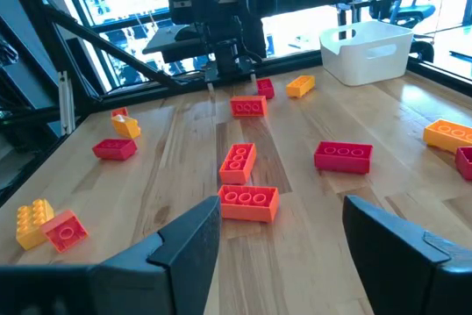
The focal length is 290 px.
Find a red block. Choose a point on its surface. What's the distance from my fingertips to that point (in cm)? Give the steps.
Where the fingertips would meet: at (285, 207), depth: about 10.9 cm
Red block: at (345, 157), depth: about 33.0 cm
Forward = object depth - fingertip depth = 33.0 - 10.9 = 22.1 cm
Right of the fingertips: about 9.0 cm
Down from the fingertips: about -2.1 cm
Straight-line distance = sqrt(forward^2 + right^2 + down^2) = sqrt(22.1^2 + 9.0^2 + (-2.1)^2) = 24.0 cm
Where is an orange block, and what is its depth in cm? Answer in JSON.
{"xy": [448, 135], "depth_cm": 33.2}
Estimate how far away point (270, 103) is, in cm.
56.7
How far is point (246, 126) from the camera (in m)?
0.49
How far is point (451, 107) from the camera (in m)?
0.43
